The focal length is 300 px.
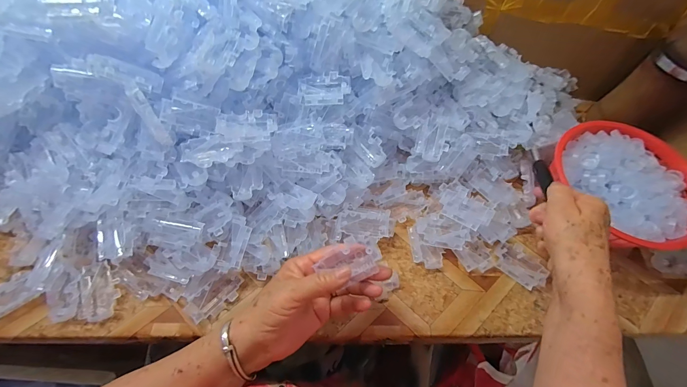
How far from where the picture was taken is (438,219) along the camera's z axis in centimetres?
41.6

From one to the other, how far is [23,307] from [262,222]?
28.7 centimetres

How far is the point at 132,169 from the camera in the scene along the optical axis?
0.37 metres

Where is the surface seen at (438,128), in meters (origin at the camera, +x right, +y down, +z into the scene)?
(0.138, -0.093, 0.434)

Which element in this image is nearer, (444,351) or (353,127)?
(353,127)

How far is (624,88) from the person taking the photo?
0.47 meters

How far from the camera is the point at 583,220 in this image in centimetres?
29.3

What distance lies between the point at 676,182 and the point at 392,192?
1.232ft

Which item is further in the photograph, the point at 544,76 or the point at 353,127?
the point at 544,76

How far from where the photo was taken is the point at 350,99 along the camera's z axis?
42.0cm

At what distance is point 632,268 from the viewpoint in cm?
42.1

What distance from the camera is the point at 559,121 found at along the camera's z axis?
1.606ft

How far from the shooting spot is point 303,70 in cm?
41.0

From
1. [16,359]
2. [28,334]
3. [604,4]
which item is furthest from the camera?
[16,359]

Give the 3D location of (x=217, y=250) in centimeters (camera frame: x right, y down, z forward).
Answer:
(-15.7, 7.1, 37.5)

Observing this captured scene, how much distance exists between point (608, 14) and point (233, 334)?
659mm

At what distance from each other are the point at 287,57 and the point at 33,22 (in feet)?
0.89

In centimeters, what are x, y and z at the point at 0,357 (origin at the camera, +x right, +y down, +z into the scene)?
(-83.7, 40.1, 73.5)

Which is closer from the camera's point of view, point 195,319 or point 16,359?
point 195,319

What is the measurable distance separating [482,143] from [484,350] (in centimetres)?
62.3

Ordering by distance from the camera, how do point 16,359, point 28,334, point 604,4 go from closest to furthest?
1. point 28,334
2. point 604,4
3. point 16,359

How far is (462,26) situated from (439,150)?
20.6cm

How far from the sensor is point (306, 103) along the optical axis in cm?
40.2
